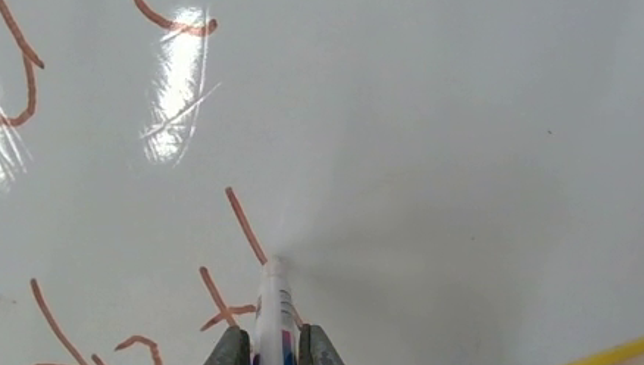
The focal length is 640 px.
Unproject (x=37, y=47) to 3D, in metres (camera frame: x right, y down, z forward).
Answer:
(-0.092, -0.043, 0.206)

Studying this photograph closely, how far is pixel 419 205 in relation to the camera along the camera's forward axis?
0.217m

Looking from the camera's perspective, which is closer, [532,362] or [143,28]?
[143,28]

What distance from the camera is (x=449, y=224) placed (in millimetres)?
219

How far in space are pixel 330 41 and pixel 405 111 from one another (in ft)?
0.106

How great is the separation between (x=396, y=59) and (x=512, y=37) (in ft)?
0.118

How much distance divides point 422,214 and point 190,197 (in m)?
0.079

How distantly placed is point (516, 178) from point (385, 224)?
0.045 meters

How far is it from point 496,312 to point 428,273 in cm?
2.9

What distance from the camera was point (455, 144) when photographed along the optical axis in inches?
8.33

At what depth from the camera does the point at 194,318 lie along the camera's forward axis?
9.00 inches

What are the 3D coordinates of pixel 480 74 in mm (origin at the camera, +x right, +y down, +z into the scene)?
(49, -33, 206)

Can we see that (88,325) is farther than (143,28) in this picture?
Yes

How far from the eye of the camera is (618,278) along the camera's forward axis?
222 millimetres

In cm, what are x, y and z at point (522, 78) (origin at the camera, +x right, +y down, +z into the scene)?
(6.3, -3.2, 20.6)

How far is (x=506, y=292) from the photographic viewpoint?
0.736 feet

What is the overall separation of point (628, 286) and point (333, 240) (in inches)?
4.12

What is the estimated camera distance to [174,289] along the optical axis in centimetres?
22.6

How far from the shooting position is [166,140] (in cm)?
21.3

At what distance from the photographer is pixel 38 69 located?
0.207 metres
